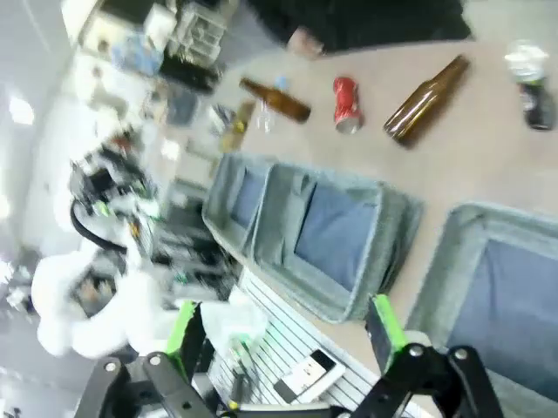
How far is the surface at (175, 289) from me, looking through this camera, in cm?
About 245.4cm from the camera.
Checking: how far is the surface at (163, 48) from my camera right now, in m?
The surface at (163, 48) sits about 4.139m away.
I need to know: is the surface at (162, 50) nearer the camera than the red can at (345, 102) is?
no
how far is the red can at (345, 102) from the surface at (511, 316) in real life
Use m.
It comes to 0.498m.
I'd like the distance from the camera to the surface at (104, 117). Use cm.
Somewhere near 451.2cm.
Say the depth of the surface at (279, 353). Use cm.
About 84.9cm from the camera.
